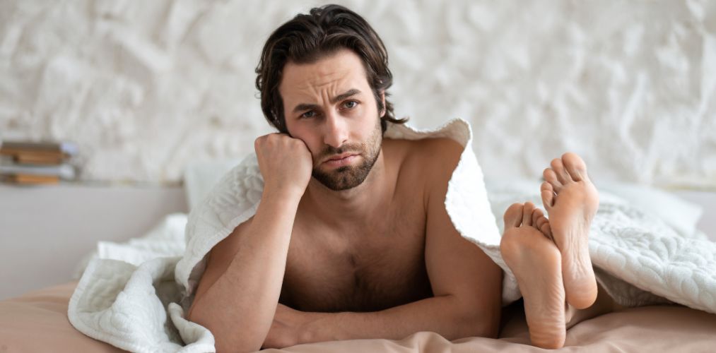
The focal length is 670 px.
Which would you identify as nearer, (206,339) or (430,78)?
(206,339)

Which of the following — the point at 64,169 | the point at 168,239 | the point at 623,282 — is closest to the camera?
the point at 623,282

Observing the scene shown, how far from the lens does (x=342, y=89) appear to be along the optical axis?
1.40 metres

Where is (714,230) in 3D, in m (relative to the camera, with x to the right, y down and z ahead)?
(1.37, 0.21, 2.57)

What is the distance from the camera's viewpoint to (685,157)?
283 cm

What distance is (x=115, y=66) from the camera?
291cm

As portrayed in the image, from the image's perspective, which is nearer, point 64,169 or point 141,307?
point 141,307

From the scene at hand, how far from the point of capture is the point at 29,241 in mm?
2752

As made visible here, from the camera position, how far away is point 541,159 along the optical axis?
2.88 m

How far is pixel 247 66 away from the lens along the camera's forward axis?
9.56 ft

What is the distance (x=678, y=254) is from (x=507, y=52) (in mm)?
1713

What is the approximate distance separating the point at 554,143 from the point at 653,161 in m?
0.42

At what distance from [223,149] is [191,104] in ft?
0.79

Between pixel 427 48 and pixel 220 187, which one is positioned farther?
pixel 427 48

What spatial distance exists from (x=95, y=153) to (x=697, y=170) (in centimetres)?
258

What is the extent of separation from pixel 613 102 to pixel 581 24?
0.36 metres

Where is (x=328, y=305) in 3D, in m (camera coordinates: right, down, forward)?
(-0.07, 0.29, 1.51)

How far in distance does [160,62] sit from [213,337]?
6.56 feet

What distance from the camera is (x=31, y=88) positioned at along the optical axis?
2.90 meters

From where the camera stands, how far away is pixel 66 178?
2824mm

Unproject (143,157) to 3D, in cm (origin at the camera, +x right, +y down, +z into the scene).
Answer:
(-94, -8, 292)

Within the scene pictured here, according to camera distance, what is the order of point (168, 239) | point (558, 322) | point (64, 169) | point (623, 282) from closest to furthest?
1. point (558, 322)
2. point (623, 282)
3. point (168, 239)
4. point (64, 169)

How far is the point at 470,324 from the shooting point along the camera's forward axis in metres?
1.28
